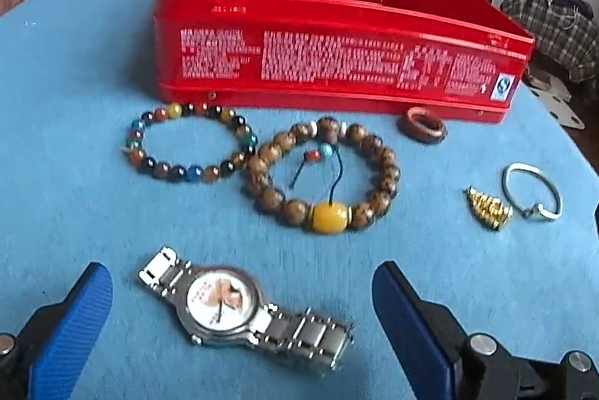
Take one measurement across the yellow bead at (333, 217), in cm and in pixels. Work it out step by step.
Actual span ≈ 1.6 cm
Opposite edges: (311, 217), (349, 217)
Span in the image = 349 − 311 = 38 px
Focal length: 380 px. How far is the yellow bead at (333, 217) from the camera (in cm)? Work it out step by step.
Distance = focal length × actual span ÷ span in the image = 380 × 1.6 ÷ 38 = 16.0 cm
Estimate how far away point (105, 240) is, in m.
0.15
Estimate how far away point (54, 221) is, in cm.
15.0
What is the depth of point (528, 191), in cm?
17.7
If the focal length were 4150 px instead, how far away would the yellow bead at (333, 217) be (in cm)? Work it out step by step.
Distance = focal length × actual span ÷ span in the image = 4150 × 1.6 ÷ 38 = 174.7 cm
